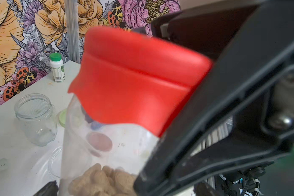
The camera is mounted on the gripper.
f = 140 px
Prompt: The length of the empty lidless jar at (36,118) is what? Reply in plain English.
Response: The true length of the empty lidless jar at (36,118), not its pixel size, is 5.6 inches.

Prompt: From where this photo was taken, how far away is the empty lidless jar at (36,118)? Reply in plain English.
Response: The empty lidless jar at (36,118) lies at roughly 13.1 inches from the camera.

